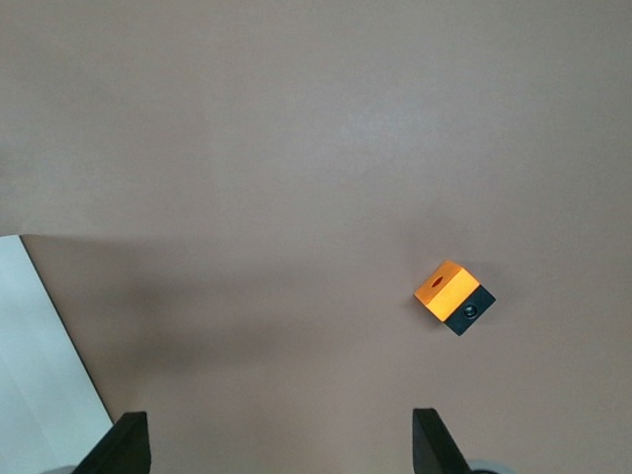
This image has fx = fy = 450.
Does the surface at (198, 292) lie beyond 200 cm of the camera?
No.
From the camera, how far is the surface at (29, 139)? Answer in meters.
0.641 m.
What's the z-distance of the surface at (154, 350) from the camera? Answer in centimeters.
67.7 cm.
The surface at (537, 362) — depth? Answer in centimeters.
67.9 cm.
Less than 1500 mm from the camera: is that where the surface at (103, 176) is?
Yes.
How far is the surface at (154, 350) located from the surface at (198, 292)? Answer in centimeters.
11.6 cm.
